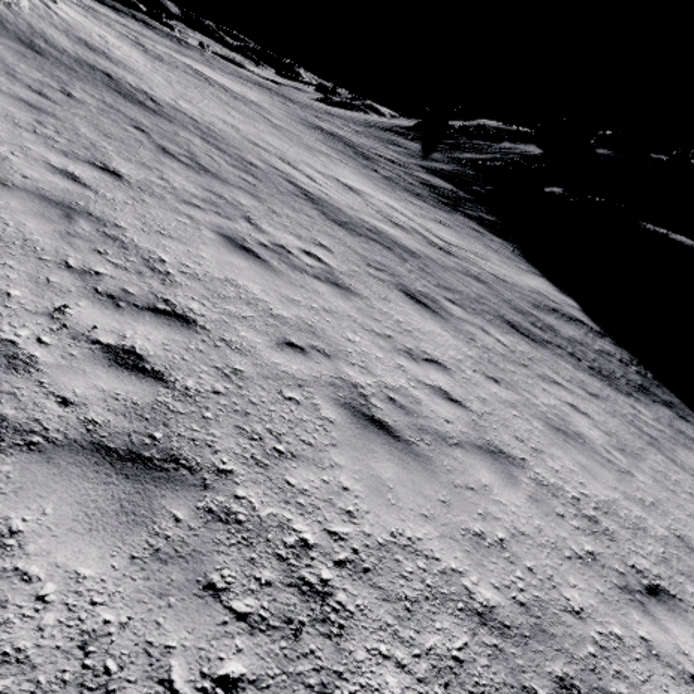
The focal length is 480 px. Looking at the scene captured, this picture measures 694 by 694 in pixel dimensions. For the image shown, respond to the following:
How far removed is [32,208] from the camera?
5494 mm

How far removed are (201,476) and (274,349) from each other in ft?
7.47

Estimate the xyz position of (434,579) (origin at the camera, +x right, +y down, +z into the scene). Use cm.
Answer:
(67, 176, 346)

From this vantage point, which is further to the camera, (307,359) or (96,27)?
(96,27)

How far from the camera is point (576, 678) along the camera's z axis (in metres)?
3.26

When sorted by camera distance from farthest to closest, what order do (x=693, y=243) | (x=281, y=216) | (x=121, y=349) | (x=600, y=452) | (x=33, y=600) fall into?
(x=693, y=243), (x=281, y=216), (x=600, y=452), (x=121, y=349), (x=33, y=600)

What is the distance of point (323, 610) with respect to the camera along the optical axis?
280cm

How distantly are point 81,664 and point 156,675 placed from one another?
32 cm

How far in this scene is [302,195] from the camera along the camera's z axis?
1432 centimetres

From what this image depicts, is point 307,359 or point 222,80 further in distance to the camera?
point 222,80

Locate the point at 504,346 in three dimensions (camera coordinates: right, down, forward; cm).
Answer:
(360, 1, 1076)

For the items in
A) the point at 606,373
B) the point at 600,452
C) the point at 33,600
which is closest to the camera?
the point at 33,600

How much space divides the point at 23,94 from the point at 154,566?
9.58 meters

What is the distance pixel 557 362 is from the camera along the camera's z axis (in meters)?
12.0

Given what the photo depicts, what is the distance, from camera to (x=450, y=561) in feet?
12.2

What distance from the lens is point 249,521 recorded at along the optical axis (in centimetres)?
314

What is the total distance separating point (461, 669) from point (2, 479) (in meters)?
2.95

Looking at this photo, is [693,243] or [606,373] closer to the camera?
[606,373]

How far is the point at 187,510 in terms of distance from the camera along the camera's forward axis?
2990 millimetres

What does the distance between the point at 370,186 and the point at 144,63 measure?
10323mm

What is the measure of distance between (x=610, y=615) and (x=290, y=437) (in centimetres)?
333

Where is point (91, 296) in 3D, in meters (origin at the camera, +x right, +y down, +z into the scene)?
(-2.35, -0.44, 4.57)

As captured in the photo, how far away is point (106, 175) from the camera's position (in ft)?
24.8
